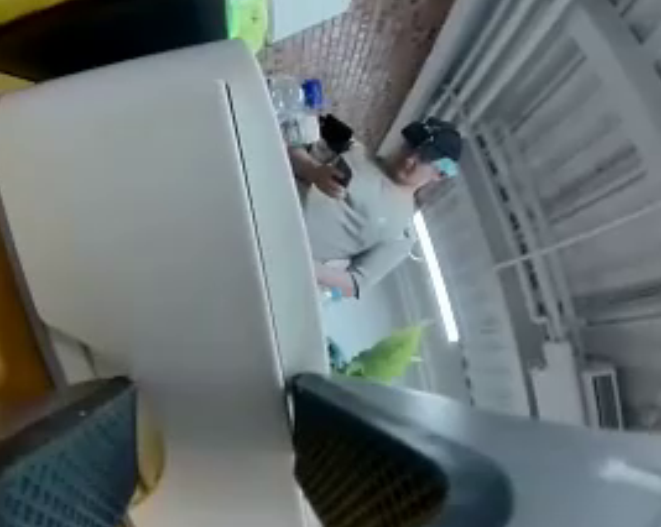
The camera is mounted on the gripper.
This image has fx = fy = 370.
From this vantage point, how far off is the surface at (154, 407), in centimetres? Approximately 10.4 centimetres.
From this vantage point, how far off is the white box at (142, 214), in centimetres? Approximately 8.8 centimetres.
From this vantage point, how far off is the surface at (337, 402), in centimetres? Approximately 9.8 centimetres.
From this vantage point, how far off is the surface at (162, 431), in centimetres? Approximately 10.7 centimetres.
From this vantage point, how far off is the surface at (305, 416), in centimetres? Approximately 11.0 centimetres.
